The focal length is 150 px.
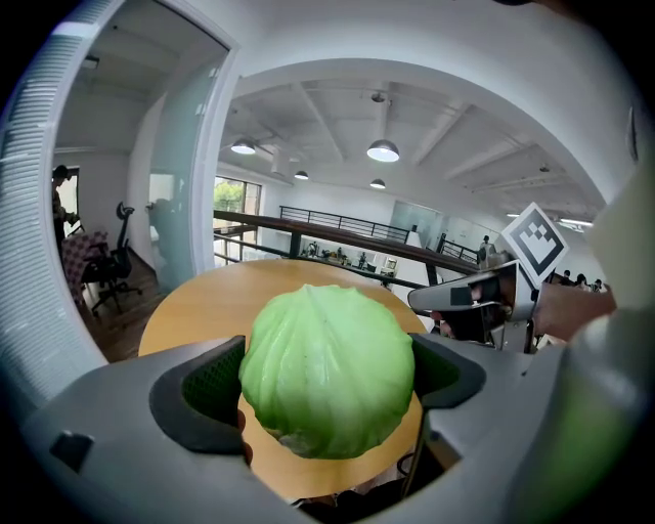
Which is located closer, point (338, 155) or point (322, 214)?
point (338, 155)

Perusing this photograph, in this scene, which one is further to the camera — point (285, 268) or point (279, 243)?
point (279, 243)

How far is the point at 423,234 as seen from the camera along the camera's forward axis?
223.02 inches

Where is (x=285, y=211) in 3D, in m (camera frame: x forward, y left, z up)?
(6.615, 1.910, 2.252)

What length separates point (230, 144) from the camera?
2.97 m

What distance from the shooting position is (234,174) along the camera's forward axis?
13.598 feet

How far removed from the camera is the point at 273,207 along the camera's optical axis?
636.0cm

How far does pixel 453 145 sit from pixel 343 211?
14.408ft

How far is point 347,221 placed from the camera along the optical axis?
6172 mm

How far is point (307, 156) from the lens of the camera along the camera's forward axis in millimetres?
5450

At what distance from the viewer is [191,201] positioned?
32.46 inches

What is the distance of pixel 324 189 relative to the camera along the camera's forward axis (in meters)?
5.93

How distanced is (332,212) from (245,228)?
3504 mm

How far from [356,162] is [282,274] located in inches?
240.54

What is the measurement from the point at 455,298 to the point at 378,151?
2.67 m

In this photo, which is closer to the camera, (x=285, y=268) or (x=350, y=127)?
(x=285, y=268)

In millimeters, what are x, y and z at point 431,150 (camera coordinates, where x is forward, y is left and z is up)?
(3654, -3217, 3438)

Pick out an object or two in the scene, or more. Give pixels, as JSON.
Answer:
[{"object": "cabbage", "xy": [329, 369]}]
